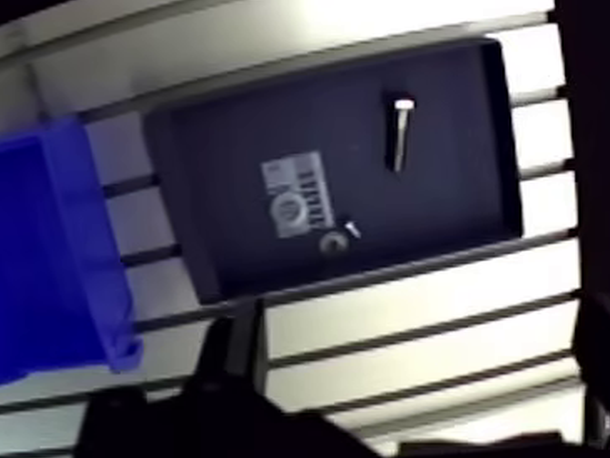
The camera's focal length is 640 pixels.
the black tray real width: 12.9 centimetres.
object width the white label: 3.4 centimetres.
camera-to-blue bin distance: 41.5 centimetres.
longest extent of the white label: 5.0 centimetres.
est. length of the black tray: 21.1 centimetres.
